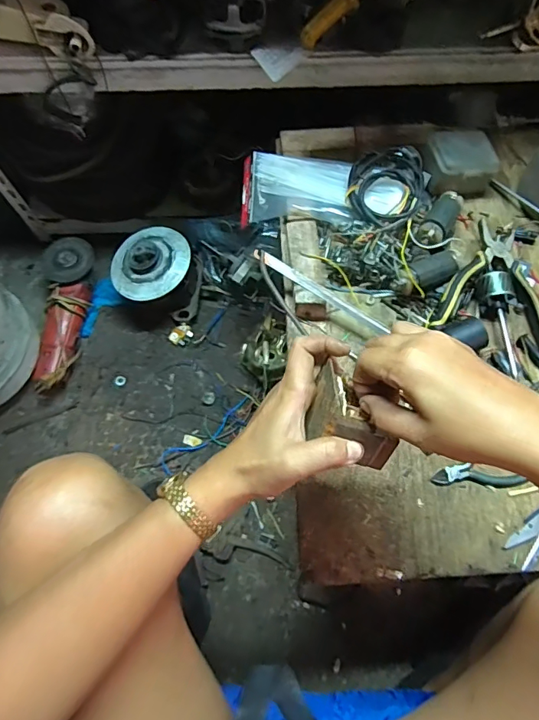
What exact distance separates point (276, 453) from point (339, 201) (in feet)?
1.291

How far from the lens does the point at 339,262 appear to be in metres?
0.586

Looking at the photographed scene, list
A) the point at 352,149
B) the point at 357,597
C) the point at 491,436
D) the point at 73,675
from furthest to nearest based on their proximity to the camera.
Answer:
1. the point at 357,597
2. the point at 352,149
3. the point at 73,675
4. the point at 491,436

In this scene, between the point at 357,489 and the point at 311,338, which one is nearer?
the point at 311,338

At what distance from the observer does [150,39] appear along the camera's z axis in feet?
2.072

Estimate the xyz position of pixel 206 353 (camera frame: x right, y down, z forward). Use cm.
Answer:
(-11.8, -1.6, 93.3)

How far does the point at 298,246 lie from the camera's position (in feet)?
1.949

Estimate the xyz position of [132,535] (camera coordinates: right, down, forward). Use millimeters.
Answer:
(-94, 121, 345)

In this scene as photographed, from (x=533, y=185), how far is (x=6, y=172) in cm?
88.7

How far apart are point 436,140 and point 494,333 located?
0.278m

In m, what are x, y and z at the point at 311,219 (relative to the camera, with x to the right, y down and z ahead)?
(0.058, -0.187, 0.609)

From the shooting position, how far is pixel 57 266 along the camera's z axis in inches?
36.44

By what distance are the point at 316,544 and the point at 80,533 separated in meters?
0.233

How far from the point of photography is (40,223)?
3.244 ft

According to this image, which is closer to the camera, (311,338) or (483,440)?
(483,440)

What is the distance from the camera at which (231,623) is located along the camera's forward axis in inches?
30.48

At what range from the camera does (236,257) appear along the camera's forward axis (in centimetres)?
89.3

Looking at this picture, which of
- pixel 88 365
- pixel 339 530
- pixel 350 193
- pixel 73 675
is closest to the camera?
pixel 73 675

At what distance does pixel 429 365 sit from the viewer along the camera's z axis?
280 millimetres

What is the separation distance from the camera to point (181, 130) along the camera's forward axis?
0.911 m

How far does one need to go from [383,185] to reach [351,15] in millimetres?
228

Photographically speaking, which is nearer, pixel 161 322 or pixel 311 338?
pixel 311 338

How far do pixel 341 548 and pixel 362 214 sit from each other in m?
0.388
